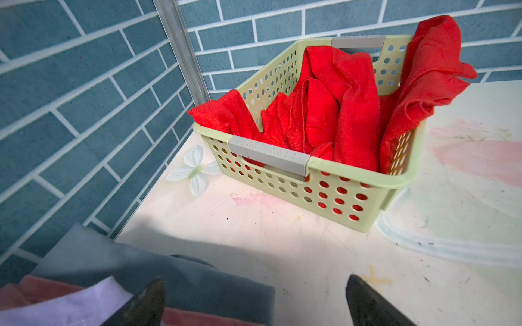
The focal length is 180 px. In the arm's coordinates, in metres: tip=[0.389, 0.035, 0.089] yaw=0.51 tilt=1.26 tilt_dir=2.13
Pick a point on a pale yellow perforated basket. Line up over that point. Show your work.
Pale yellow perforated basket: pixel (325, 194)
Spot straight below the gripper: (261, 297)
Gap right in the picture ≈ 0.062 m
Gap up in the picture ≈ 0.076 m
Picture right, in the arm's axes = (cos(yaw), sin(yaw)) = (cos(0.51), sin(0.51)) = (0.873, 0.488)
Picture up, in the arm's axes = (-sin(yaw), cos(yaw)) = (-0.488, 0.873)
Move = gap right * picture right + gap up * picture up = 0.062 * (0.873, 0.488) + 0.076 * (-0.488, 0.873) = (0.017, 0.097) m
New position = tip + move = (0.389, 0.035) + (0.017, 0.097) = (0.406, 0.132) m
Length of the move = sqrt(0.017^2 + 0.097^2) = 0.098 m
Lined up already (within 0.02 m)? 0.098 >= 0.02, so no
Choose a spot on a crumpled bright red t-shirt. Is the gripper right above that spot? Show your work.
Crumpled bright red t-shirt: pixel (333, 113)
Spot straight below the gripper: (261, 297)
Gap right in the picture ≈ 0.101 m
Gap up in the picture ≈ 0.185 m
Picture right, in the arm's axes = (cos(yaw), sin(yaw)) = (cos(0.51), sin(0.51)) = (0.873, 0.488)
Picture up, in the arm's axes = (-sin(yaw), cos(yaw)) = (-0.488, 0.873)
Move = gap right * picture right + gap up * picture up = 0.101 * (0.873, 0.488) + 0.185 * (-0.488, 0.873) = (-0.002, 0.211) m
New position = tip + move = (0.389, 0.035) + (-0.002, 0.211) = (0.387, 0.246) m
Length of the move = sqrt((-0.002)^2 + 0.211^2) = 0.211 m
Lined up (within 0.02 m)? 0.211 >= 0.02, so no
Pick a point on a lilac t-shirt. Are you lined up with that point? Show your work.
Lilac t-shirt: pixel (71, 307)
Spot straight below the gripper: (261, 297)
Gap right in the picture ≈ -0.121 m
Gap up in the picture ≈ -0.003 m
Picture right, in the arm's axes = (cos(yaw), sin(yaw)) = (cos(0.51), sin(0.51)) = (0.873, 0.488)
Picture up, in the arm's axes = (-sin(yaw), cos(yaw)) = (-0.488, 0.873)
Move = gap right * picture right + gap up * picture up = -0.121 * (0.873, 0.488) + (-0.003) * (-0.488, 0.873) = (-0.104, -0.062) m
New position = tip + move = (0.389, 0.035) + (-0.104, -0.062) = (0.285, -0.027) m
Length of the move = sqrt((-0.104)^2 + (-0.062)^2) = 0.121 m
Lined up (within 0.02 m)? 0.121 >= 0.02, so no
